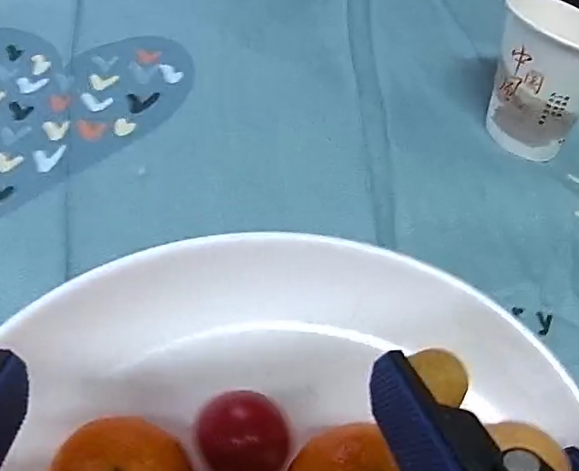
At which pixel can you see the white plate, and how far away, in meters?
(111, 305), 0.170 meters

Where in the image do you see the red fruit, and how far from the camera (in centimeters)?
(243, 435), 15.2 centimeters

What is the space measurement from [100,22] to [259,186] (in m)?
0.160

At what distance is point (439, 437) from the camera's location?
3.47 inches

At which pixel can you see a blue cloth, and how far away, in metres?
(283,116), 0.278 metres

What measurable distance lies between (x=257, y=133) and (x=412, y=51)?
0.146 meters

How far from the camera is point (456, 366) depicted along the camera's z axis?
0.590ft

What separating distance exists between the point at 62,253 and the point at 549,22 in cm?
29.7

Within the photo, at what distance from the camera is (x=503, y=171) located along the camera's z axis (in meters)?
0.284

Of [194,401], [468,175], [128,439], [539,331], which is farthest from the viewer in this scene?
[468,175]

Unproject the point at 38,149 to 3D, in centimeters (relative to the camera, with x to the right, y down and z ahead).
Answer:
(-12.5, -4.3, 24.1)

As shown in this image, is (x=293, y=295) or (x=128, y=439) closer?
(x=128, y=439)

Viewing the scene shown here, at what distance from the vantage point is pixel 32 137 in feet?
0.804

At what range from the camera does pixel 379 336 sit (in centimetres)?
19.8

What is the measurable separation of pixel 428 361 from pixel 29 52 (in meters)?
0.275

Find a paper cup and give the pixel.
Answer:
(544, 74)

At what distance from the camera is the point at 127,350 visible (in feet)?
0.567

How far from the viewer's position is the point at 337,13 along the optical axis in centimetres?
35.0

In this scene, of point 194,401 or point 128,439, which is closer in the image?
point 128,439

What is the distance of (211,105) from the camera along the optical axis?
27.5cm

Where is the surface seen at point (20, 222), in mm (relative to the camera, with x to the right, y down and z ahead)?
(-119, -5, 213)
